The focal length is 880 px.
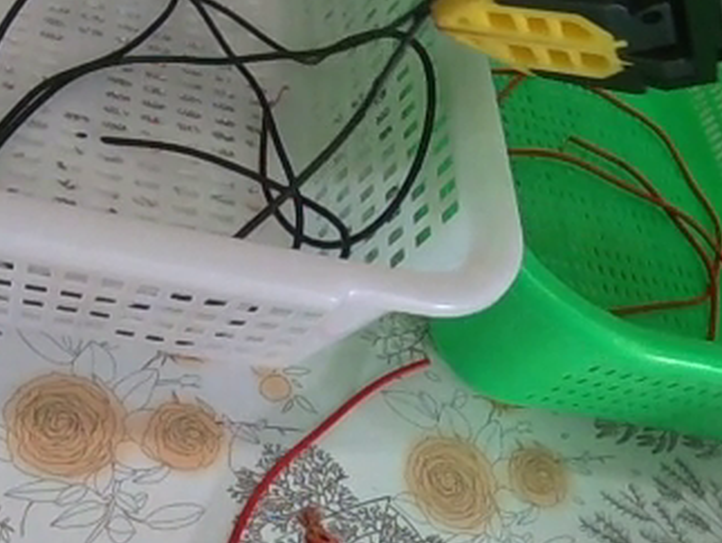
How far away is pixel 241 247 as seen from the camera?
8.89 inches

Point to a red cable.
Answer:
(258, 497)

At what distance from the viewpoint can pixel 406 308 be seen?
0.790 feet

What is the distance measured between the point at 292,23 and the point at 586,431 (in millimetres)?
248

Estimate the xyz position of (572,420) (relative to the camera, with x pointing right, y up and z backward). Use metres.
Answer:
(0.092, -0.065, -0.381)

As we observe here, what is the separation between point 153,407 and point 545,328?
139 millimetres

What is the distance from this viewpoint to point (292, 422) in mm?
325

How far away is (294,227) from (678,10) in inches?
6.77

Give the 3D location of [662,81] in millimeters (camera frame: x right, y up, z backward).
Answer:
(89, 56, -268)

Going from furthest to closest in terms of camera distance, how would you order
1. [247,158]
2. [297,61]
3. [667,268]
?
[667,268] > [297,61] > [247,158]

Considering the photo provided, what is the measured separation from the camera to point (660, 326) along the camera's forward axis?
0.44 m

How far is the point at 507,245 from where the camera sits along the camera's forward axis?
266 mm

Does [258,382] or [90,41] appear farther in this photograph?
[90,41]

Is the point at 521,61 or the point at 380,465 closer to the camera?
the point at 521,61

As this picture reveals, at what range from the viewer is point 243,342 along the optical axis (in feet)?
0.97

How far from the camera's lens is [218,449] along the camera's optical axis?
0.31m

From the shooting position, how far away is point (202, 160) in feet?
1.25

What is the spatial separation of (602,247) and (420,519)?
20.1 centimetres
